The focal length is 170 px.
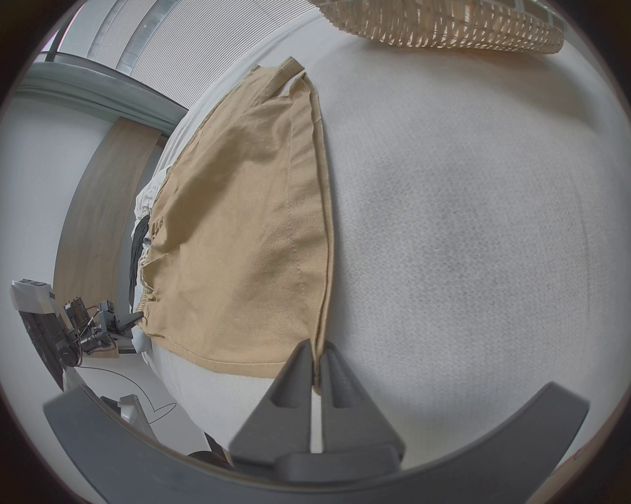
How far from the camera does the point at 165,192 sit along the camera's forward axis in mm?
274

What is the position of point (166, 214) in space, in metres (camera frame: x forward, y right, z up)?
(0.173, -0.191, 0.050)

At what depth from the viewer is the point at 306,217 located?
0.093 metres

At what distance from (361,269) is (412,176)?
5.0 cm

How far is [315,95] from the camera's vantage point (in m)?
0.112

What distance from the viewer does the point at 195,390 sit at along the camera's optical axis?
0.516ft

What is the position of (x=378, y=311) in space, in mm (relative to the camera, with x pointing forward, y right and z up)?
(70, 28, -26)

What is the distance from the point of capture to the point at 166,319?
19.8 cm

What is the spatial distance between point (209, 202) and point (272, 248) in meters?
0.122

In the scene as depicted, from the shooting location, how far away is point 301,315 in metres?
0.091

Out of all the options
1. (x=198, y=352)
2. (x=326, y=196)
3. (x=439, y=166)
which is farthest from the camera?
(x=198, y=352)

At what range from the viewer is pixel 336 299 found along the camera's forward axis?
81mm

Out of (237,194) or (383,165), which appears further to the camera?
(237,194)

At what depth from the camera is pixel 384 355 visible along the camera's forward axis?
0.065 metres

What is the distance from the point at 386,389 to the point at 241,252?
12.7cm

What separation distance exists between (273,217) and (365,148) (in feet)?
0.224

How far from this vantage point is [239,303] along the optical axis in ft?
0.376

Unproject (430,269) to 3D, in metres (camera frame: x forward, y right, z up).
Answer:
(0.061, 0.047, -0.007)

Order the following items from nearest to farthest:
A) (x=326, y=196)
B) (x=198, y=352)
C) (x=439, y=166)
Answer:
(x=439, y=166) < (x=326, y=196) < (x=198, y=352)

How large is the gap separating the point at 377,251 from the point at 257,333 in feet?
0.308

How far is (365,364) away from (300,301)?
0.047 meters

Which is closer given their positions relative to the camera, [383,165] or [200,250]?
[383,165]
